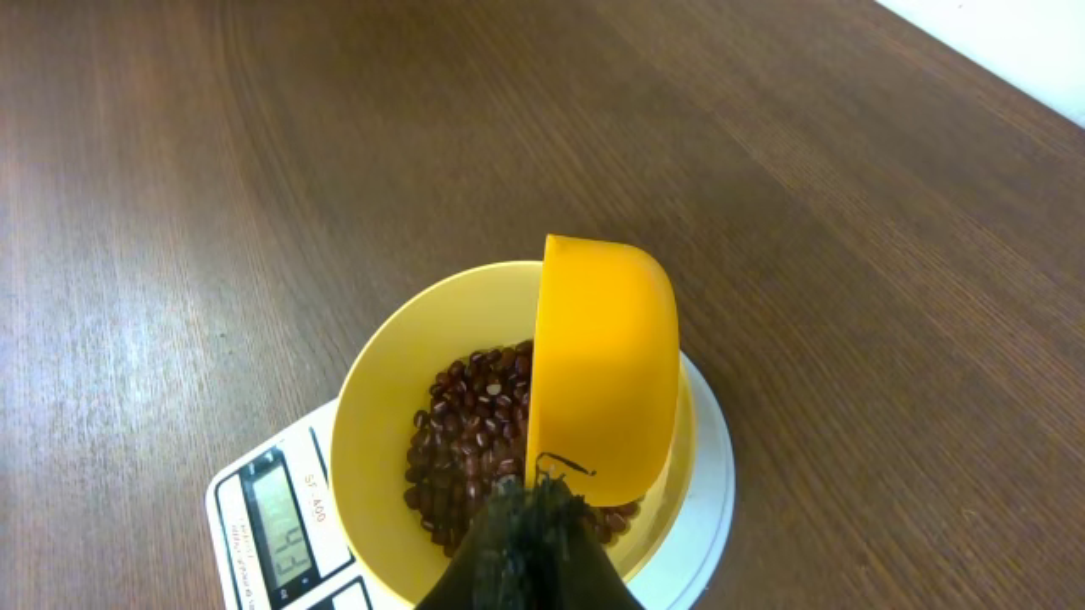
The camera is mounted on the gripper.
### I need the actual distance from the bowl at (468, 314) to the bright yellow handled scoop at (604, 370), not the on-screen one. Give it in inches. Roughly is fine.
4

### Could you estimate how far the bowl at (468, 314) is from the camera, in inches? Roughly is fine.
9

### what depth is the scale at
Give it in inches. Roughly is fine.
9

